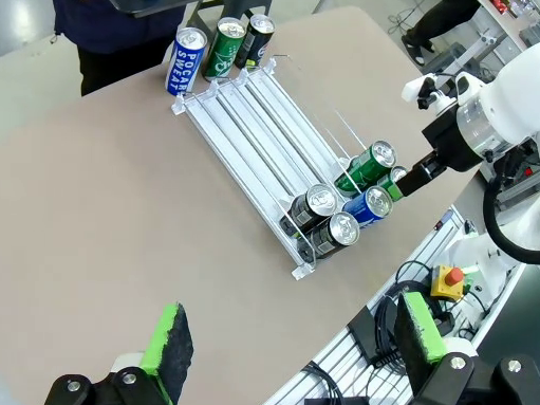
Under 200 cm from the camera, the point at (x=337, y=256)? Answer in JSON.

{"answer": true}

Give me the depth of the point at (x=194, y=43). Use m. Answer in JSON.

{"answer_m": 0.579}

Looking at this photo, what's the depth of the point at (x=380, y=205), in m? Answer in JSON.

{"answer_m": 0.573}

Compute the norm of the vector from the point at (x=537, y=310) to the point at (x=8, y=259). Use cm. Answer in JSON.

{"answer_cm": 131.7}

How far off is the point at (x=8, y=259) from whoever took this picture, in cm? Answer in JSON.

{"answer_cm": 47.1}

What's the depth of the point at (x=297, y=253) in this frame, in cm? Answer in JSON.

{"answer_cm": 64.3}

